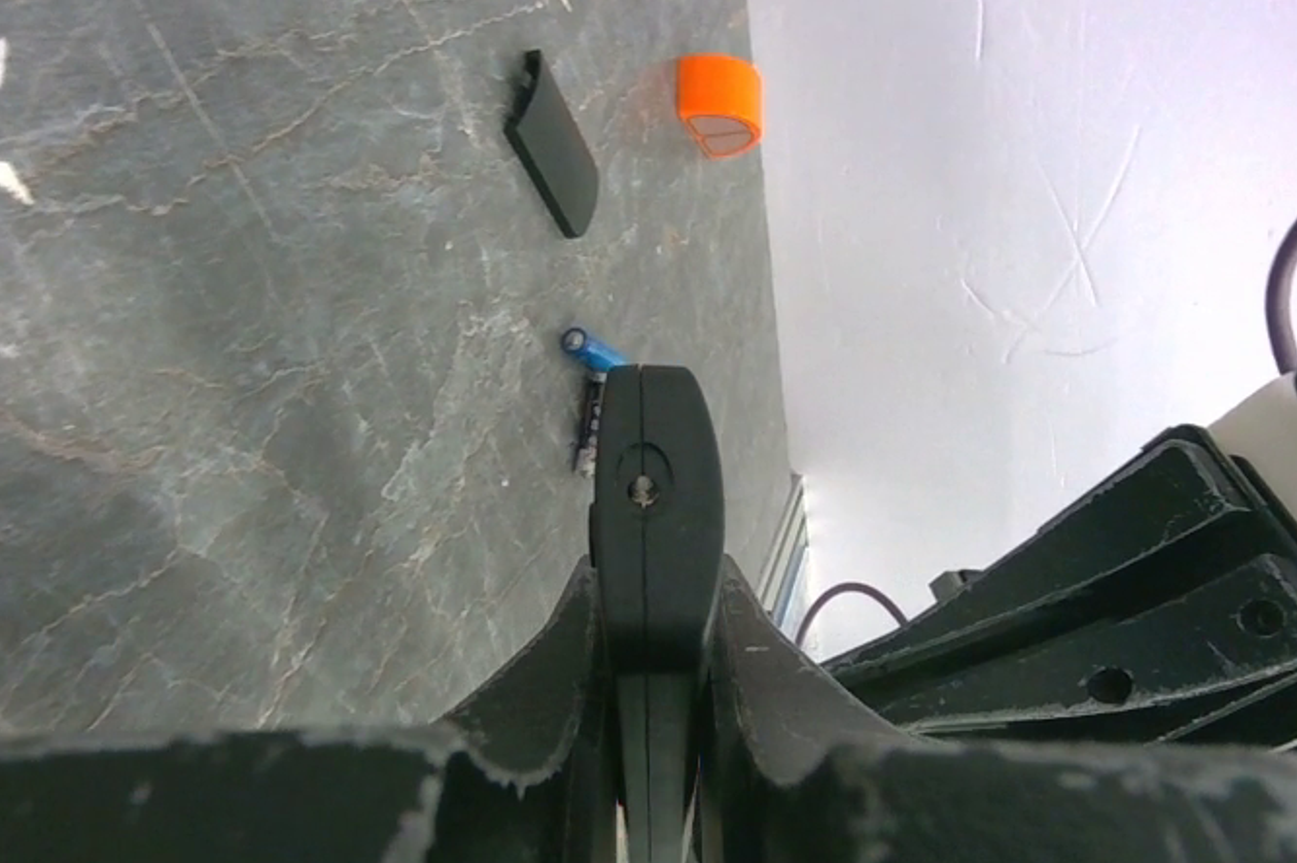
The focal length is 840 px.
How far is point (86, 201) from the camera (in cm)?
13.9
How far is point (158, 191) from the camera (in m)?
0.153
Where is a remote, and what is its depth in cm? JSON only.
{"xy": [656, 484], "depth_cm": 9.0}
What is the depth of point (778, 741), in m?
0.072
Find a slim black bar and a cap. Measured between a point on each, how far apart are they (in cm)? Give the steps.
Slim black bar: pixel (553, 170), depth ≈ 29.6 cm
Cap: pixel (718, 103), depth ≈ 44.8 cm
Gap across the image ≈ 11.1 cm
Depth gap = 44.8 - 29.6 = 15.2 cm
Total distance = √(gap across the image² + depth gap²) = √(11.1² + 15.2²) = 18.8 cm
